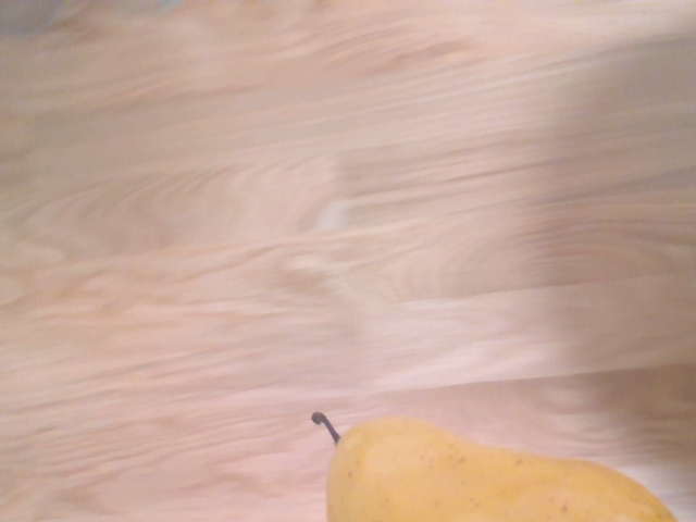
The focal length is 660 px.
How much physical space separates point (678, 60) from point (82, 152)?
35.4 cm

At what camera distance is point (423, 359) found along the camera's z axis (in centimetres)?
37.0

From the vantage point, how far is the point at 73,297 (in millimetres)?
391

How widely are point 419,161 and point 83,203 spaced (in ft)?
0.664

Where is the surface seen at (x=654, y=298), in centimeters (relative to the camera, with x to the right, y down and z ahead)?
(16.7, 2.4, 36.5)

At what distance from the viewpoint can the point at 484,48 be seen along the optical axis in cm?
39.0

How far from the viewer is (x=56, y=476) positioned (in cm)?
37.8

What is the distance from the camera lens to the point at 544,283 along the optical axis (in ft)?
1.224

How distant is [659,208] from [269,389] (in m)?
0.241

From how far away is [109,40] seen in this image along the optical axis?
0.410 m

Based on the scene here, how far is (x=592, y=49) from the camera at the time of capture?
15.12 inches

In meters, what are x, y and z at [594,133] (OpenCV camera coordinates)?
(0.142, -0.070, 0.385)

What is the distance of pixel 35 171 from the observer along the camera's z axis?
0.403 meters

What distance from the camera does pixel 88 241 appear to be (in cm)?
39.4

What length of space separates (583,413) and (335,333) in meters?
0.141

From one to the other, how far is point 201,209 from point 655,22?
0.285 meters

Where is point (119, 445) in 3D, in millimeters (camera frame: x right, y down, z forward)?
(-130, 108, 375)

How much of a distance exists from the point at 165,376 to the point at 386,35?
0.237 meters
